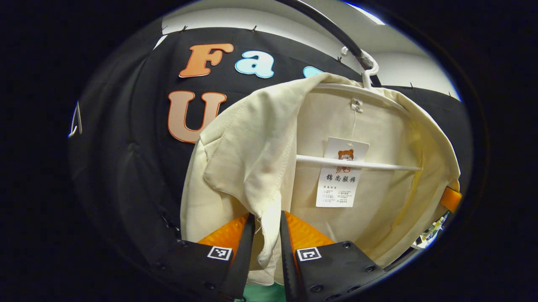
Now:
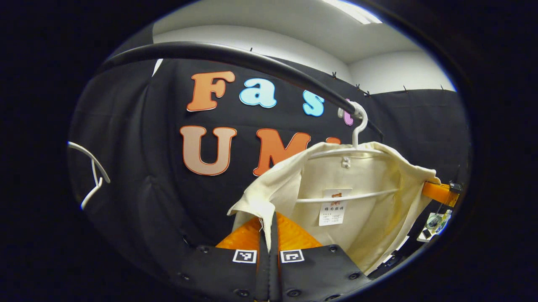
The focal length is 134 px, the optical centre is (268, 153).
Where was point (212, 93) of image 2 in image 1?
[208, 61]
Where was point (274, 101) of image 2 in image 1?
[271, 73]
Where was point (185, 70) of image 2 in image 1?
[185, 43]
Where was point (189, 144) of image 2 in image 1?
[175, 109]
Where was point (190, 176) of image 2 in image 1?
[173, 144]
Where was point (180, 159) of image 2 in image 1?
[165, 125]
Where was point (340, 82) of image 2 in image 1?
[345, 67]
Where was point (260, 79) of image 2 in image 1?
[259, 52]
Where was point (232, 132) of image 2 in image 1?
[221, 98]
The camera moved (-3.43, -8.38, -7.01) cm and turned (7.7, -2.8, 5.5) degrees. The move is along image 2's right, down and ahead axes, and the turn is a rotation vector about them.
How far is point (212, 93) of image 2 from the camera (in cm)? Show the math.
Match in image 1: (208, 61)
Lens distortion: too large to triangulate
Depth by eye ≈ 74.7 cm
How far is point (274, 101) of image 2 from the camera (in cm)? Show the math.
Match in image 1: (271, 73)
Lens distortion: too large to triangulate
Depth by eye ≈ 86.9 cm
